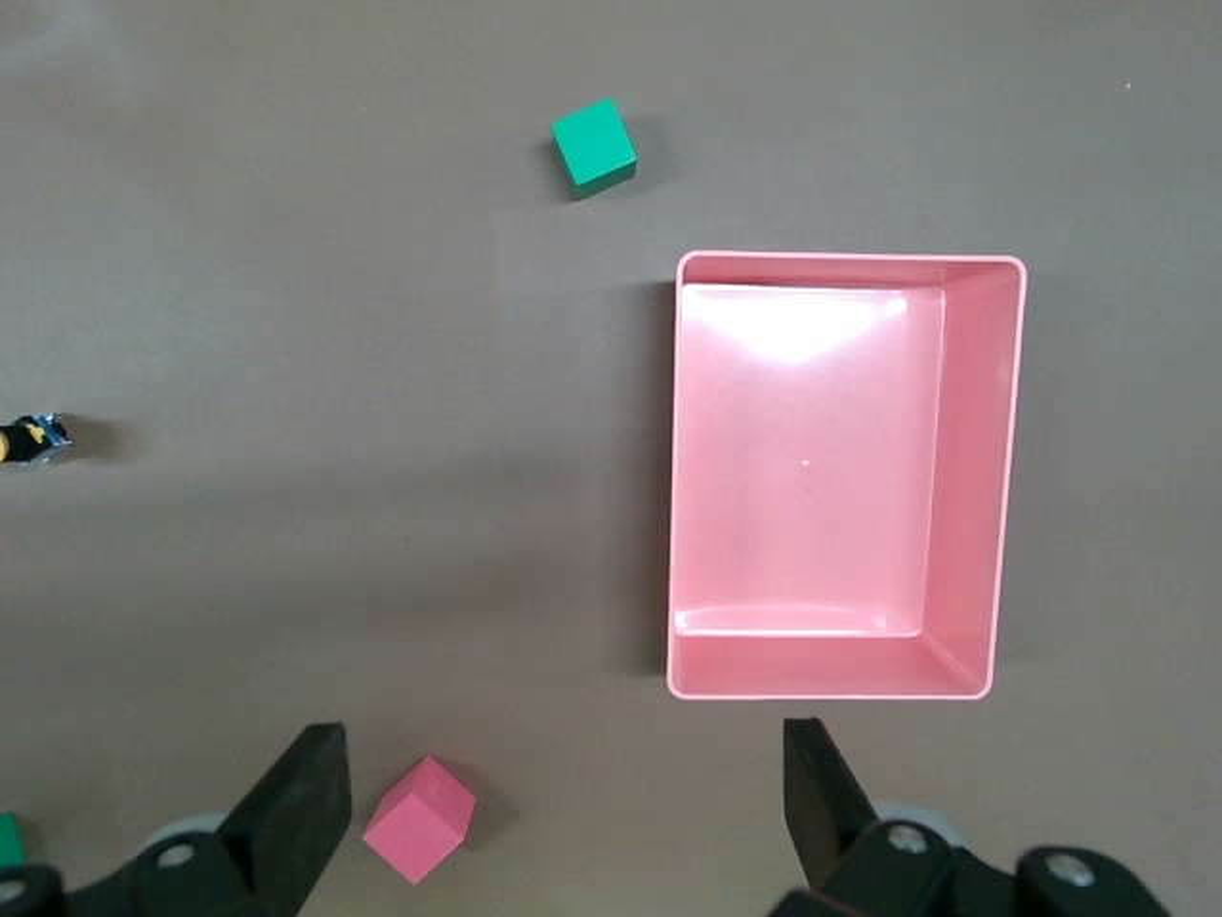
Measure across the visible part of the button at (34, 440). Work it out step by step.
Physical size ≈ 3.8 cm
Edges: (30, 415), (38, 462)
Apparent size = √((38 - 30)² + (462 - 415)²) = 48 px
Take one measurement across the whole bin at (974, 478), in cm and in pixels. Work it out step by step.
Physical size ≈ 25.2 cm
Edges: (673, 474), (1007, 481)
Apparent size = √((1007 - 673)² + (481 - 474)²) = 334 px
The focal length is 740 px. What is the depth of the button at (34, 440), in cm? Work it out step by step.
Distance from the camera = focal length × physical size / apparent size = 740 × 3.8 / 48 = 58.6 cm
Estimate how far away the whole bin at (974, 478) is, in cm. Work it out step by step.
Distance from the camera = focal length × physical size / apparent size = 740 × 25.2 / 334 = 55.8 cm
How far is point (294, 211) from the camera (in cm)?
59.2
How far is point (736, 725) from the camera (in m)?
0.658
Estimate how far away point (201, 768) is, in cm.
66.1
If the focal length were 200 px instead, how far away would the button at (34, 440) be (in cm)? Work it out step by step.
Distance from the camera = focal length × physical size / apparent size = 200 × 3.8 / 48 = 15.8 cm
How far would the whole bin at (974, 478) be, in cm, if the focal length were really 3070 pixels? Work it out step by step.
Distance from the camera = focal length × physical size / apparent size = 3070 × 25.2 / 334 = 231.6 cm
